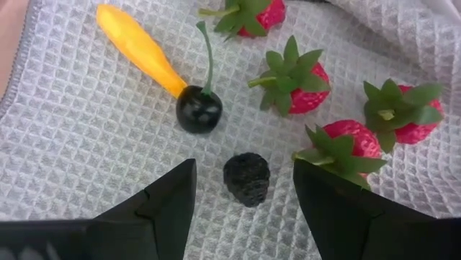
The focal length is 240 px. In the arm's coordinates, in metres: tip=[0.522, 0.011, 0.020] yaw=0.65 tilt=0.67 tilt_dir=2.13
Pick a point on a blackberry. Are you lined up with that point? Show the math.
Blackberry: at (246, 178)
Going straight down, the gripper lands at: (250, 170)
Offset right in the picture ≈ -0.002 m
Offset up in the picture ≈ -0.004 m
Picture right, in the arm's axes = (cos(yaw), sin(yaw)) = (cos(0.65), sin(0.65)) = (0.796, 0.605)
Picture up, in the arm's axes = (-sin(yaw), cos(yaw)) = (-0.605, 0.796)
Move = offset right × picture right + offset up × picture up = -0.002 × (0.796, 0.605) + (-0.004) × (-0.605, 0.796) = (0.001, -0.004) m
New position = tip + move = (0.522, 0.011) + (0.001, -0.004) = (0.523, 0.007) m
Length of the move = √(0.001² + (-0.004)²) = 0.004 m
Lined up (within 0.02 m)? 0.004 < 0.02, so yes
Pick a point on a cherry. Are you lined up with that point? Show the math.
Cherry: at (199, 110)
Going straight down, the gripper lands at: (250, 170)
Offset right in the picture ≈ -0.025 m
Offset up in the picture ≈ 0.029 m
Picture right, in the arm's axes = (cos(yaw), sin(yaw)) = (cos(0.65), sin(0.65)) = (0.796, 0.605)
Picture up, in the arm's axes = (-sin(yaw), cos(yaw)) = (-0.605, 0.796)
Move = offset right × picture right + offset up × picture up = -0.025 × (0.796, 0.605) + 0.029 × (-0.605, 0.796) = (-0.037, 0.008) m
New position = tip + move = (0.522, 0.011) + (-0.037, 0.008) = (0.485, 0.019) m
Length of the move = √((-0.037)² + 0.008²) = 0.038 m
Lined up (within 0.02 m)? 0.038 ≥ 0.02, so no
